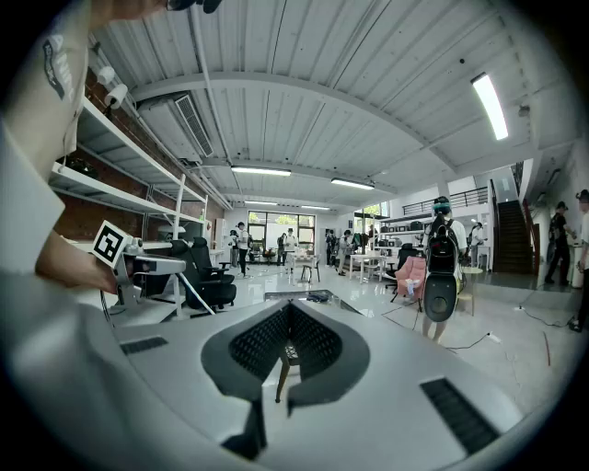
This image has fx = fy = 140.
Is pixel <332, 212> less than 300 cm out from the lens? No
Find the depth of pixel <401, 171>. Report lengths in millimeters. Pixel <401, 171> sits about 2802 mm away.
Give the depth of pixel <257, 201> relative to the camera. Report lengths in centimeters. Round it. Roughly 504 cm.
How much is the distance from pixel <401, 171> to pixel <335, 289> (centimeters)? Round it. About 341 cm apart.
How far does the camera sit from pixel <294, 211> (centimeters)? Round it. About 541 cm from the camera.
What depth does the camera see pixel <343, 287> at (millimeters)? Estimated at 3400 mm.
